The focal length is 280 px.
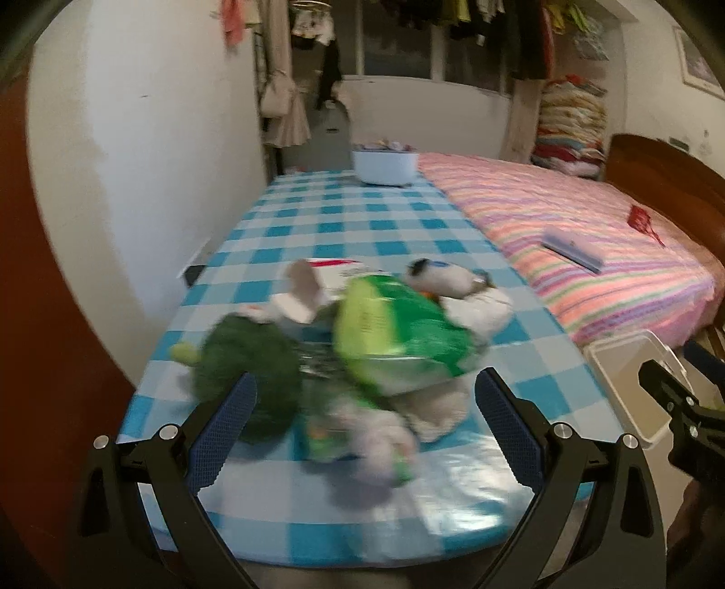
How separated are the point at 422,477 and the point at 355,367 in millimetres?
110

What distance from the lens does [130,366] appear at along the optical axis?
1.339 feet

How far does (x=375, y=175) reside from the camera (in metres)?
0.792

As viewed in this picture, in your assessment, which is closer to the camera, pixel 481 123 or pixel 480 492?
pixel 480 492

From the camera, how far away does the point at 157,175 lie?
1.666 ft

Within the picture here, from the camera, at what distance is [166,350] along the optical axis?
29.2cm

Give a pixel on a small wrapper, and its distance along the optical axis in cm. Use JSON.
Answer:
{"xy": [362, 444], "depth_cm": 16.0}

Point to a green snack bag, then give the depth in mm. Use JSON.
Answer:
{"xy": [398, 335], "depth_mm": 225}

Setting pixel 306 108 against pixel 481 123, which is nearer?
pixel 306 108

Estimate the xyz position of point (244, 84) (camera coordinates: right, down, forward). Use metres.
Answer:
(-0.606, -1.074, 1.003)

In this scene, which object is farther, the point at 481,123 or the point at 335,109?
the point at 481,123

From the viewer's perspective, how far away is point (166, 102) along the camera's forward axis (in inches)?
18.33

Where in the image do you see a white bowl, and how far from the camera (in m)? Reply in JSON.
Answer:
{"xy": [385, 166], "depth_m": 0.764}

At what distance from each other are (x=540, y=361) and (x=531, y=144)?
115.20 inches

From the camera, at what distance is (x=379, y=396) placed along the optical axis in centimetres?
20.5

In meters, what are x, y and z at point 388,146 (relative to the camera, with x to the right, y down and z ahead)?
(0.071, -0.454, 0.746)

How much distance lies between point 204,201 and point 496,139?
2923mm

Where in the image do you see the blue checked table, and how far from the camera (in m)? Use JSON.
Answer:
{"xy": [362, 227], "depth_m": 0.569}

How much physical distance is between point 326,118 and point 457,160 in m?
1.092

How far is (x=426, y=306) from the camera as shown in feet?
0.818

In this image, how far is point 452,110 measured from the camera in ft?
7.411
